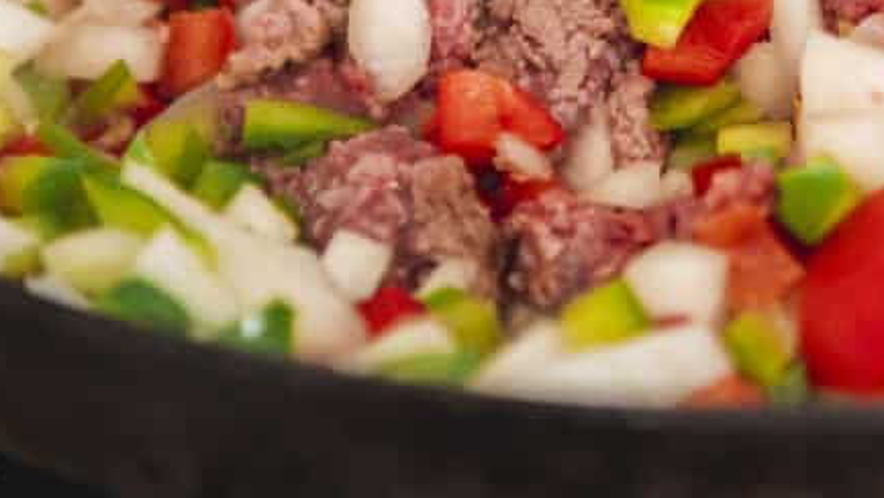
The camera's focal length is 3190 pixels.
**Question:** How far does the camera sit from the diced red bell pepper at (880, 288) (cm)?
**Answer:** roughly 35.7 centimetres

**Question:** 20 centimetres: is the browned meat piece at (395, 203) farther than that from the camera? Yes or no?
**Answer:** yes

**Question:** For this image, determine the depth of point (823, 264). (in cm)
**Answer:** roughly 36.6 centimetres

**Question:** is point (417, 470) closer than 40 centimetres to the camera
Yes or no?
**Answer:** yes

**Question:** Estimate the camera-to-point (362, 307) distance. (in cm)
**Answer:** roughly 36.9 centimetres

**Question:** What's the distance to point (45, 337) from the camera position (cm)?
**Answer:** roughly 32.7 centimetres

